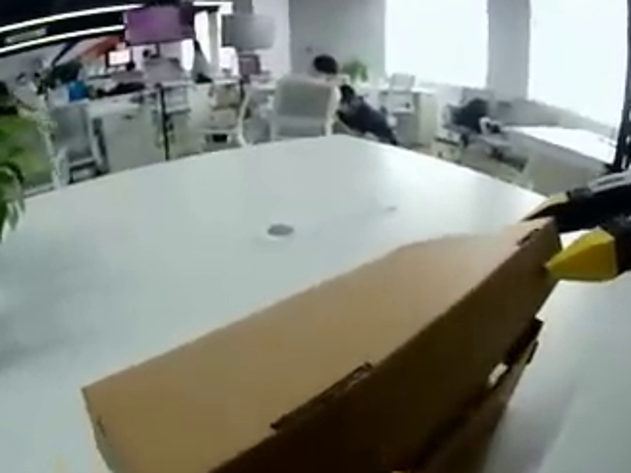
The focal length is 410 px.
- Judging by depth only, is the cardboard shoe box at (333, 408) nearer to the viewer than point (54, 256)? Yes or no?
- Yes
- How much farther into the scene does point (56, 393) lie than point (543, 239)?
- Close to 69 mm.
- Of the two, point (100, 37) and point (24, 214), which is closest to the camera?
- Looks like point (24, 214).
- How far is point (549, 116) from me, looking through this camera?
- I'd say 3872 mm.
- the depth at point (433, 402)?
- It's roughly 146 mm from the lens.
